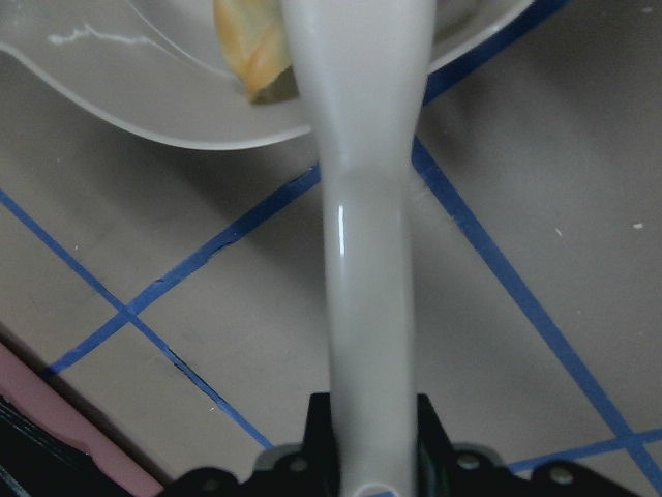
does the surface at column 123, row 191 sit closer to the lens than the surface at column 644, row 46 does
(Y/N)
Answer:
N
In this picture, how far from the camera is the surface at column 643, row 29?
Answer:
17.5 centimetres
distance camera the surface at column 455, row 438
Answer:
31.9 centimetres
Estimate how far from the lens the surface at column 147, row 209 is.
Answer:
28.5 centimetres
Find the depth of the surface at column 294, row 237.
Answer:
26.8 centimetres
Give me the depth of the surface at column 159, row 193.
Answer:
27.6 centimetres
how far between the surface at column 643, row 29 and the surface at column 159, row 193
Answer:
24.1 centimetres
